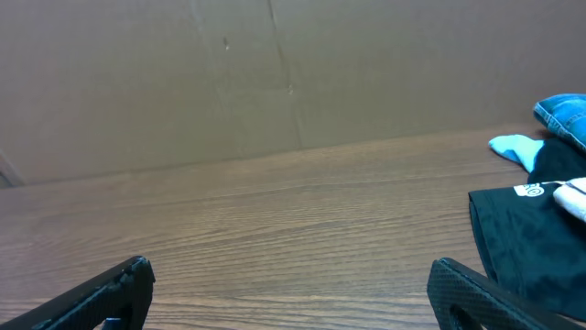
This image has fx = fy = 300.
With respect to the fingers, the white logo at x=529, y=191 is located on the right.
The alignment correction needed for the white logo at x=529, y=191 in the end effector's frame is 278 millimetres right and 100 millimetres down.
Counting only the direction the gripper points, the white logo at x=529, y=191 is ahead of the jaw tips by 230 millimetres.
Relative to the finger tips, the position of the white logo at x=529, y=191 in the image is higher.
